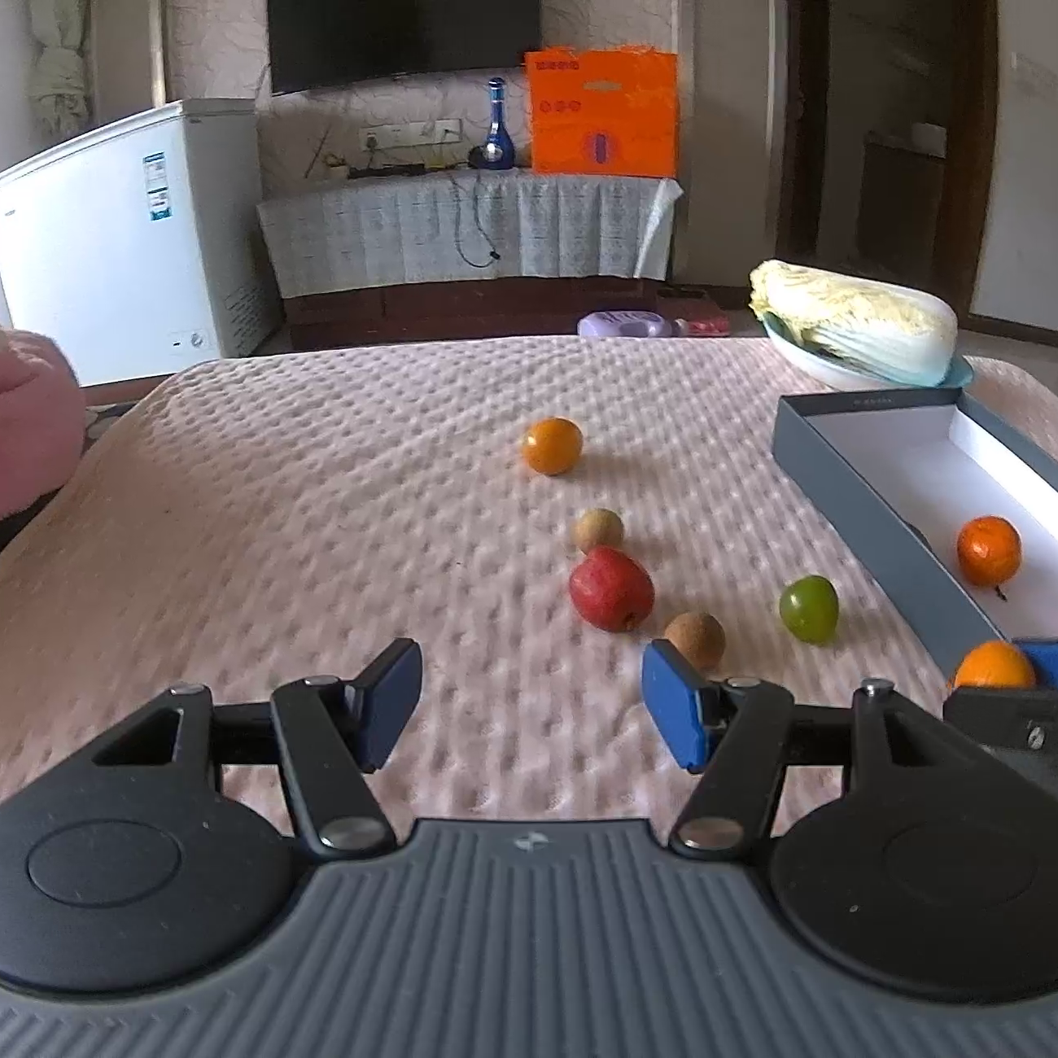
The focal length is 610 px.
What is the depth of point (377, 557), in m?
0.298
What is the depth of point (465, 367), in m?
0.481
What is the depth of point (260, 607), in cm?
26.8
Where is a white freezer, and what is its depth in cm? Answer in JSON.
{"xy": [119, 244], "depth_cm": 131.8}
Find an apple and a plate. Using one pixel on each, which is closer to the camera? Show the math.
Apple: at (611, 588), depth: about 24.5 cm
Plate: at (819, 364), depth: about 42.5 cm
Comparison: 24.5 < 42.5
Answer: apple
